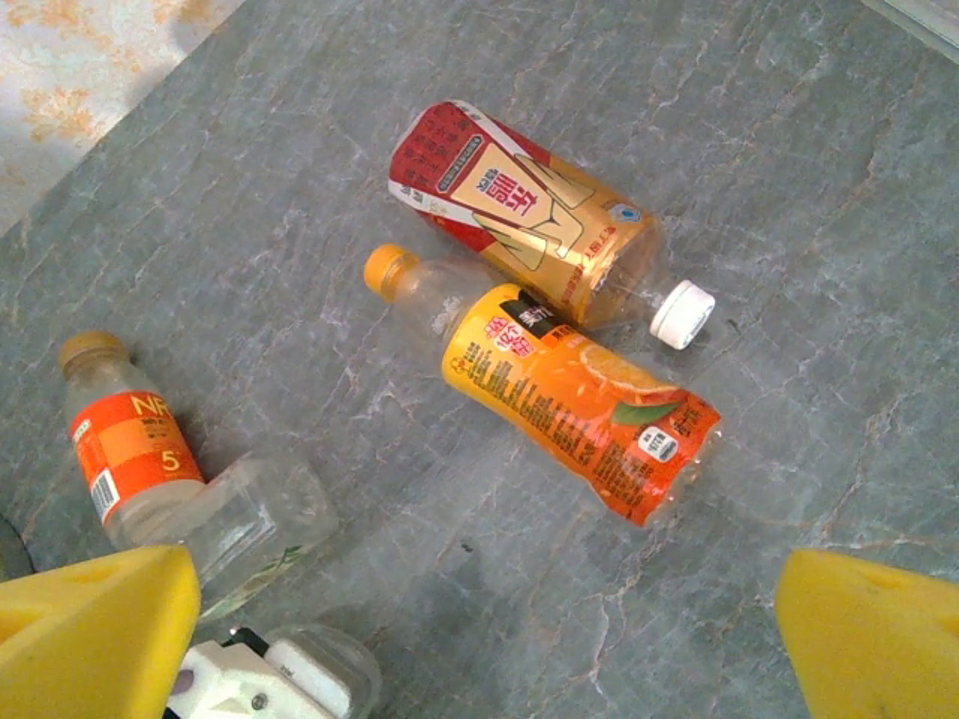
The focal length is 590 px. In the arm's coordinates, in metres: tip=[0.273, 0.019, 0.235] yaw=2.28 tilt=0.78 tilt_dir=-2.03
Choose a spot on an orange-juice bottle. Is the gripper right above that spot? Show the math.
Orange-juice bottle: at (627, 430)
Going straight down, the gripper lands at: (635, 528)
Offset right in the picture ≈ 0.002 m
Offset up in the picture ≈ 0.041 m
Picture right, in the arm's axes = (cos(yaw), sin(yaw)) = (cos(2.28), sin(2.28)) = (-0.651, 0.759)
Picture up, in the arm's axes = (-sin(yaw), cos(yaw)) = (-0.759, -0.651)
Move = offset right × picture right + offset up × picture up = 0.002 × (-0.651, 0.759) + 0.041 × (-0.759, -0.651) = (-0.032, -0.025) m
Goal = tip + move = (0.273, 0.019) + (-0.032, -0.025) = (0.241, -0.006) m
Distance to move = √((-0.032)² + (-0.025)²) = 0.041 m
Lined up (within 0.02 m)? 0.041 ≥ 0.02, so no
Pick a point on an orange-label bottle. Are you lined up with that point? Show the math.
Orange-label bottle: at (128, 441)
Going straight down, the gripper lands at: (635, 528)
Offset right in the picture ≈ -0.287 m
Offset up in the picture ≈ 0.048 m
Picture right, in the arm's axes = (cos(yaw), sin(yaw)) = (cos(2.28), sin(2.28)) = (-0.651, 0.759)
Picture up, in the arm's axes = (-sin(yaw), cos(yaw)) = (-0.759, -0.651)
Move = offset right × picture right + offset up × picture up = -0.287 × (-0.651, 0.759) + 0.048 × (-0.759, -0.651) = (0.150, -0.249) m
Goal = tip + move = (0.273, 0.019) + (0.150, -0.249) = (0.423, -0.230) m
Distance to move = √(0.150² + (-0.249)²) = 0.291 m
Lined up (within 0.02 m)? 0.291 ≥ 0.02, so no
